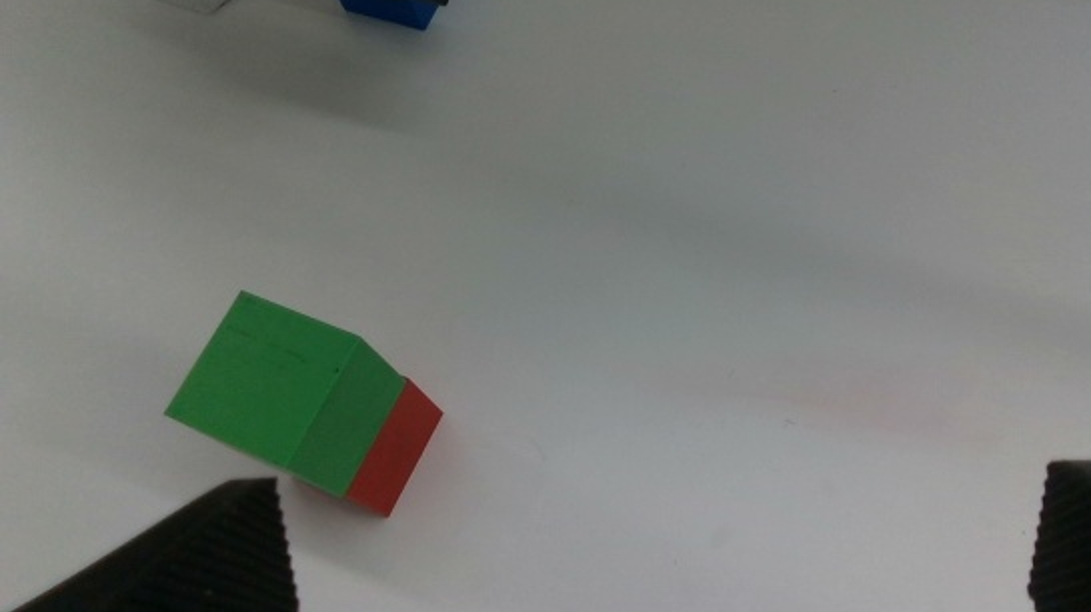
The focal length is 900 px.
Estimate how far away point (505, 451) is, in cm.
39.9
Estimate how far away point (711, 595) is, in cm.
36.7
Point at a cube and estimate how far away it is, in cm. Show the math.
Position in the image: (291, 391)
Edges: (278, 466), (343, 331)
Apparent size = sqrt((343 - 278)^2 + (466 - 331)^2) = 150 px
Actual size ≈ 4.9 cm
Depth = focal length * actual size / apparent size = 900 * 4.9 / 150 = 29.4 cm
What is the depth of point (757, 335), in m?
0.41
